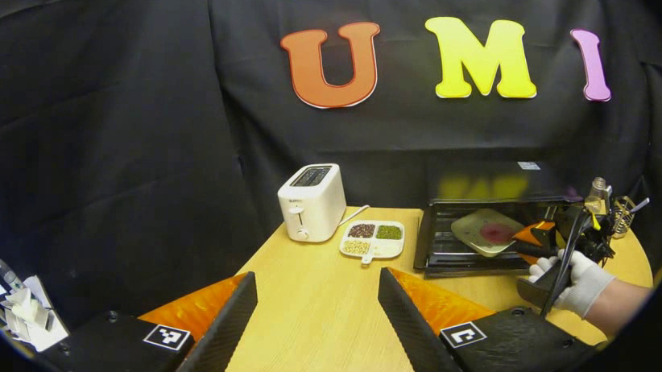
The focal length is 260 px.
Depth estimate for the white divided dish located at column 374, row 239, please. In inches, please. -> 23 inches.
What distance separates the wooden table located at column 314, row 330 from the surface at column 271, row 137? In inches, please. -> 26 inches.
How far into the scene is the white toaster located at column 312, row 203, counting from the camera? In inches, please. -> 23 inches.
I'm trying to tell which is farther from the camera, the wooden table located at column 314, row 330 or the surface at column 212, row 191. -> The surface at column 212, row 191.
